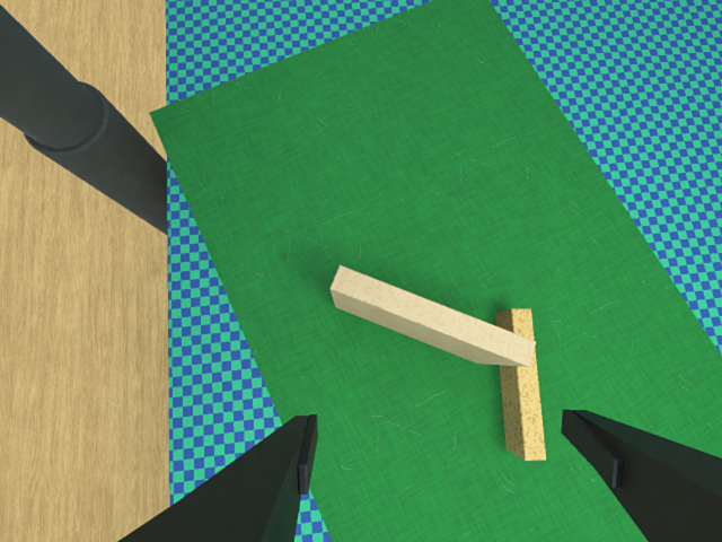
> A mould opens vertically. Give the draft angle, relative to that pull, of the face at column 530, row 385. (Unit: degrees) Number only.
90
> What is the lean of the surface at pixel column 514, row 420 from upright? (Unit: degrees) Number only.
0
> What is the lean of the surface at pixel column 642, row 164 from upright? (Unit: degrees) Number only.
90
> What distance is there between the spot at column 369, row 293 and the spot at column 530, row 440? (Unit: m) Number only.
0.20
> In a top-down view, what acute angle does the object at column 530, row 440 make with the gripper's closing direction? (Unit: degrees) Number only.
90
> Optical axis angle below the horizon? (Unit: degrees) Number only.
78
